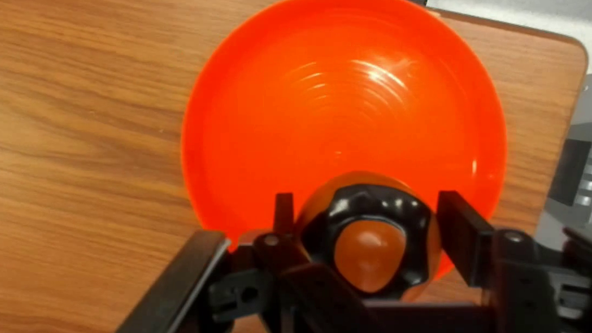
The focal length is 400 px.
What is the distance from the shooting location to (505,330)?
0.08 metres

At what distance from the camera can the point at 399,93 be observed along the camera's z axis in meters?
0.24

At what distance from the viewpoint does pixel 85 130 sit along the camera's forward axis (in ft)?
0.86

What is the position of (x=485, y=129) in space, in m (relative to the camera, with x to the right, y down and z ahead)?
(0.111, -0.022, 0.234)

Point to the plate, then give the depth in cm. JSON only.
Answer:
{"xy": [331, 112], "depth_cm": 24.5}

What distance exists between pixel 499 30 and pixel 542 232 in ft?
1.28

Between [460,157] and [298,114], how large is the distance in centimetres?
10.2

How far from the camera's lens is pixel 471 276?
0.14 metres

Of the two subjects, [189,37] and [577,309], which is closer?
[577,309]

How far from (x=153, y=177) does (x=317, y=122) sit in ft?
0.37

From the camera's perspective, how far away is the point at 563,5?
884mm

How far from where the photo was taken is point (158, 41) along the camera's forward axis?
0.25 metres

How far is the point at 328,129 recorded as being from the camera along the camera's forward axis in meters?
0.25

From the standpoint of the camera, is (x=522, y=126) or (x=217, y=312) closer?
(x=217, y=312)

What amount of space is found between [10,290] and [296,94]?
9.60 inches

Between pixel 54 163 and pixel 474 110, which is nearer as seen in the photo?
pixel 474 110

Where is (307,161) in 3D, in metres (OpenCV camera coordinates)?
(0.007, -0.003, 0.250)

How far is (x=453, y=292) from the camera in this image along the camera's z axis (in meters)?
0.25
